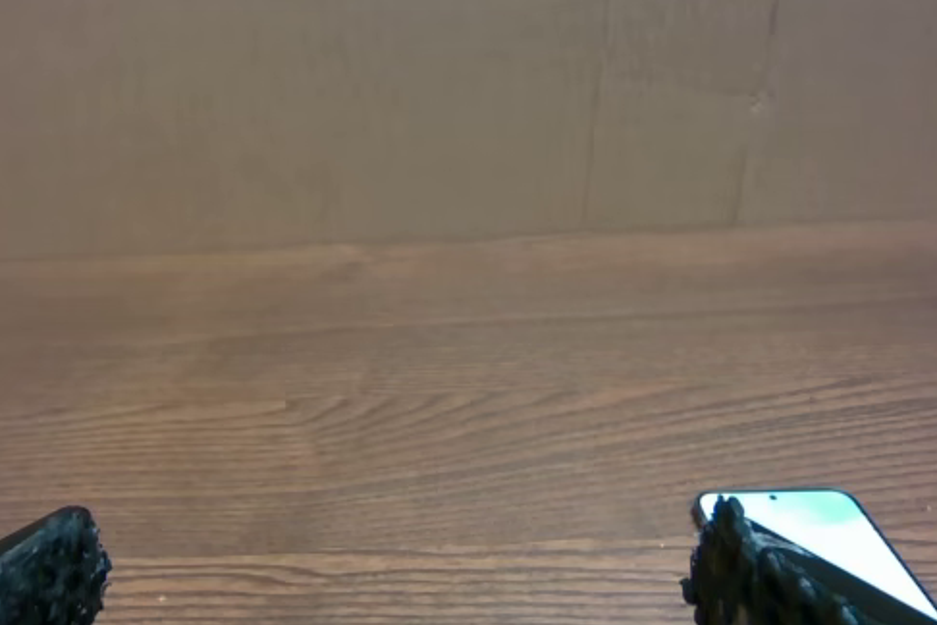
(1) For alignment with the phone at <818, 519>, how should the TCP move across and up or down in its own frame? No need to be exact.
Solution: right by 19 cm and down by 14 cm
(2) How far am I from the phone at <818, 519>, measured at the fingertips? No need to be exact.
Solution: approx 28 cm
